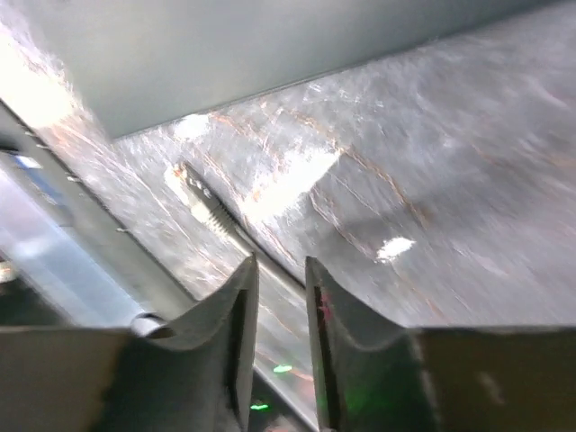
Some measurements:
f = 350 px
Q1. Estimate the camera's range to pixel (111, 46).
A1. 15.3 cm

Q2. In this picture, how far from the camera is pixel (249, 301)?
A2. 11.0 cm

Q3. Could you check which is nearer to the camera, pixel (343, 249) or pixel (504, 79)?
A3. Pixel (504, 79)

Q4. Camera-wise, pixel (443, 324) or pixel (274, 317), which is closer?
A4. Pixel (443, 324)

